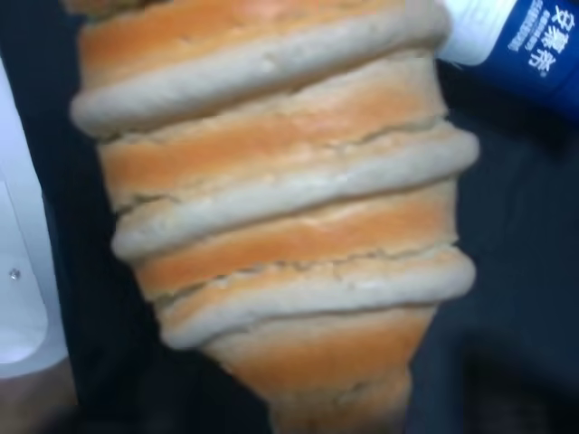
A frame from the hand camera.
The z-distance from the camera to pixel (55, 78) is 28.7 cm.
The distance from pixel (536, 256) to pixel (55, 78) is 28.8 cm.
Pixel (52, 207) lies at roughly 30.3 cm from the camera.
Along the optical axis, pixel (542, 117) is offset behind pixel (341, 112) by 24.1 cm.
Measured in 3D, the distance from pixel (52, 207) to pixel (341, 112) is 26.7 cm.
The image puts pixel (536, 256) at a depth of 33.2 cm.
A string stretched from pixel (542, 117) to pixel (473, 331) would measure 13.1 cm.
Measured from the camera, pixel (473, 331) is 33.8 cm away.
